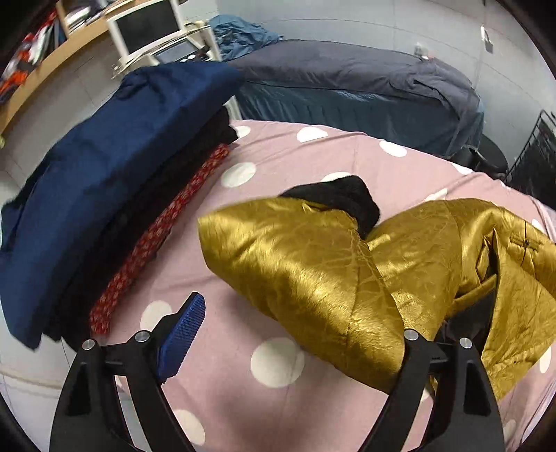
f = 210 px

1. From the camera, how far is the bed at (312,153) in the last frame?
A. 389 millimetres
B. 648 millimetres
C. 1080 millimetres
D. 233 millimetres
A
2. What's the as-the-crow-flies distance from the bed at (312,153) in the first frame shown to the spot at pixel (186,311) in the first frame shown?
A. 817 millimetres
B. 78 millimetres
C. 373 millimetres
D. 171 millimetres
C
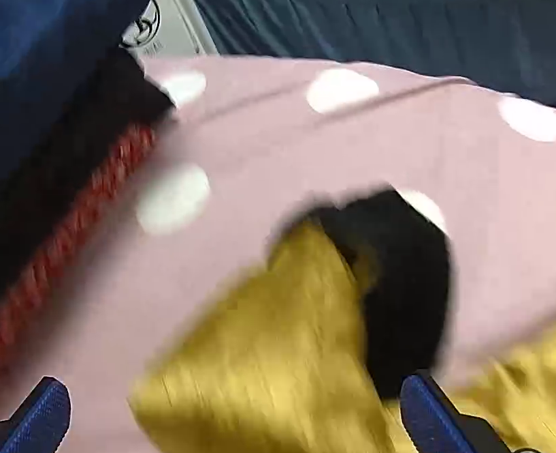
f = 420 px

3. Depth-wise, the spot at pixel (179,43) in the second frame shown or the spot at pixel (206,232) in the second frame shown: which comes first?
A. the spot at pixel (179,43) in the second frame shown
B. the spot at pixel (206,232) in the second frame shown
B
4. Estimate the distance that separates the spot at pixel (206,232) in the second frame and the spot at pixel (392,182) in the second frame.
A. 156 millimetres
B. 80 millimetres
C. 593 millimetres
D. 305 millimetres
A
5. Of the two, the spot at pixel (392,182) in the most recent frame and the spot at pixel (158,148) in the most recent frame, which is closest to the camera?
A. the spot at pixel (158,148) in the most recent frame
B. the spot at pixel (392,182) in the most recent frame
B
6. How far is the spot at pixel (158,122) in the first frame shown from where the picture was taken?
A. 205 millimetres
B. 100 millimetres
A
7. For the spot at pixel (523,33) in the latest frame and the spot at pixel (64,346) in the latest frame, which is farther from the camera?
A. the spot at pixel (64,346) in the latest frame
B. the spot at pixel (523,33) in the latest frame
B
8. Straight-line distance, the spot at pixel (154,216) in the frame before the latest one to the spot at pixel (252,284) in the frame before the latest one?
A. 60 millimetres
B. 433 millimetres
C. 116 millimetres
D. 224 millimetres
D
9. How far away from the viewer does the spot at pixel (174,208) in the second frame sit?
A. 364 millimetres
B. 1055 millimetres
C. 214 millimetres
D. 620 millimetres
A
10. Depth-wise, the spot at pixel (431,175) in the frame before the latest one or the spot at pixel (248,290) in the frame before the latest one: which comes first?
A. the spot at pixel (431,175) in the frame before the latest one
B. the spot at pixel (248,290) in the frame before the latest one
B
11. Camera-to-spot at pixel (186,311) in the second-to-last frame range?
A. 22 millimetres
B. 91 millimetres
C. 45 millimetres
B
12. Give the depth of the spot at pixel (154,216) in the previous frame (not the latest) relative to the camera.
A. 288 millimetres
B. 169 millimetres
A
